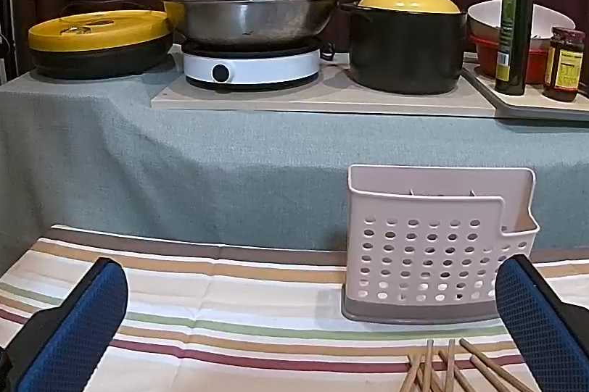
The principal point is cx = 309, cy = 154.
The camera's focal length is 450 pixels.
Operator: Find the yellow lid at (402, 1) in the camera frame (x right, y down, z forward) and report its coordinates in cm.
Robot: (15.2, -23.2, 72.5)
